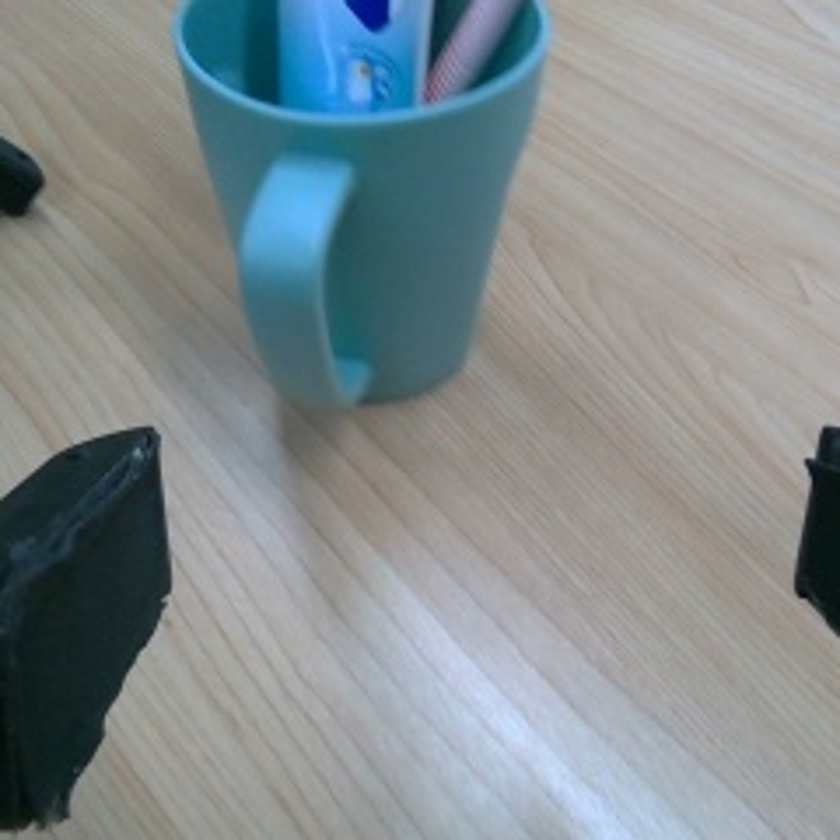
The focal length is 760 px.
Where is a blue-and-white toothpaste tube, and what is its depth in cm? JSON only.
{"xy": [351, 43], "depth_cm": 17.4}
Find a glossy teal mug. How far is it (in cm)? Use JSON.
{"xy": [362, 197], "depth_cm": 16.1}
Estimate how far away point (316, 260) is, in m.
0.14
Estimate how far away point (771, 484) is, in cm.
21.8
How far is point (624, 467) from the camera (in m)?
0.22
